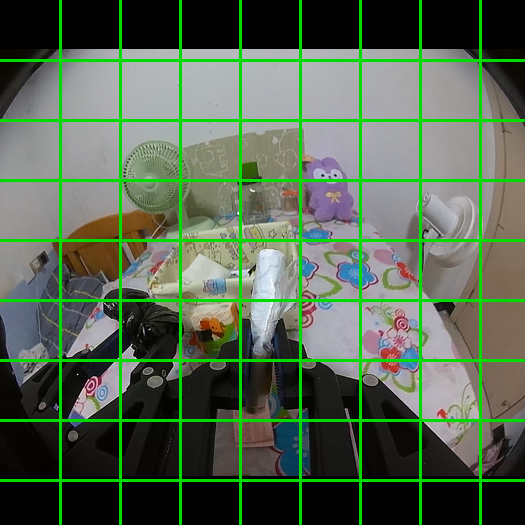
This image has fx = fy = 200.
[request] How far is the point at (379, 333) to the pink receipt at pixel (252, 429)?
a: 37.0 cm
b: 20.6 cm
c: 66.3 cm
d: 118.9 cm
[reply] b: 20.6 cm
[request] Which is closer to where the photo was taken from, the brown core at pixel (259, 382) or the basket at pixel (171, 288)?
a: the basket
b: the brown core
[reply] b: the brown core
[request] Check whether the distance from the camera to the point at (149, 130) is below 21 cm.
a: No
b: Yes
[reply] a: No
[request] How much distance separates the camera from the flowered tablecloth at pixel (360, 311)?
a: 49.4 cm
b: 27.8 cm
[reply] b: 27.8 cm
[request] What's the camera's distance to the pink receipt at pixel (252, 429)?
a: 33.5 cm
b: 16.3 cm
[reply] b: 16.3 cm
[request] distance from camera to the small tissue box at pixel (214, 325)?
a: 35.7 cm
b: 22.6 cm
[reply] b: 22.6 cm
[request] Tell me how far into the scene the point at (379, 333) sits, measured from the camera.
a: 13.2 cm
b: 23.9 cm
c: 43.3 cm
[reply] b: 23.9 cm
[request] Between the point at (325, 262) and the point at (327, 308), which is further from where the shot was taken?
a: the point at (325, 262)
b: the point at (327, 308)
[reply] a: the point at (325, 262)
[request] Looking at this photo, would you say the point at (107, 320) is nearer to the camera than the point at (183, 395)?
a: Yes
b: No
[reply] b: No
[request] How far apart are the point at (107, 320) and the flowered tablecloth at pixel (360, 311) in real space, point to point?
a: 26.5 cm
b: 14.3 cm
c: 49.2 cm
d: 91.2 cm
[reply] c: 49.2 cm
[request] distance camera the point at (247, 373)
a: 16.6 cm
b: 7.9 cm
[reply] b: 7.9 cm
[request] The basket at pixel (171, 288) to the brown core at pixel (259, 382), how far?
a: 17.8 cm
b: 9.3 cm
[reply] a: 17.8 cm
